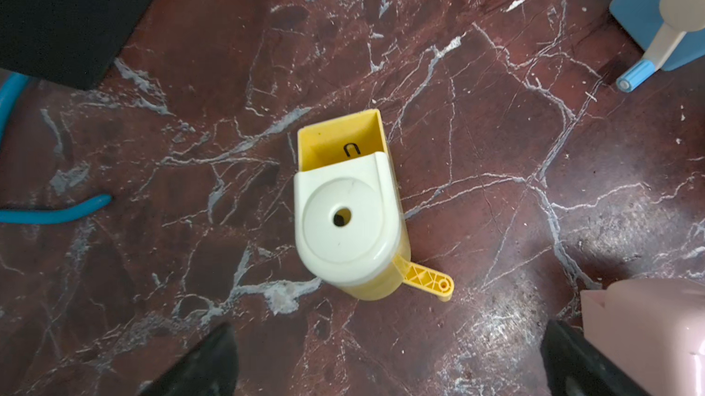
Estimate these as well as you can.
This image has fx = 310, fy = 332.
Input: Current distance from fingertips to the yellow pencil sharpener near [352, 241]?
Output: approximately 0.041 m
